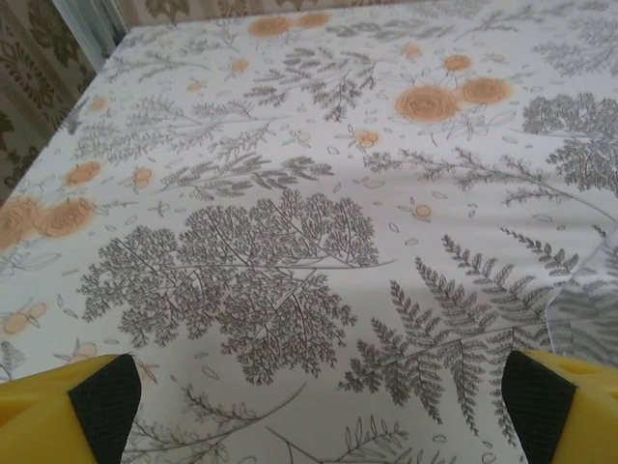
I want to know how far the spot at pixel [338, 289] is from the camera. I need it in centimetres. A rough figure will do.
The spot at pixel [338, 289] lies at roughly 18 centimetres from the camera.

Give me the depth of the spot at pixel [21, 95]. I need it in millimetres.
The spot at pixel [21, 95] appears at a camera distance of 328 millimetres.

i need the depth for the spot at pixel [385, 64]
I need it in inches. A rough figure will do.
The camera is separated from the spot at pixel [385, 64] by 11 inches.

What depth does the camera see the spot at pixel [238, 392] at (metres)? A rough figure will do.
From the viewpoint of this photo, the spot at pixel [238, 392] is 0.16 metres away.

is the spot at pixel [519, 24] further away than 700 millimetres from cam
no

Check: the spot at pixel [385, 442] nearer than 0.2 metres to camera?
yes

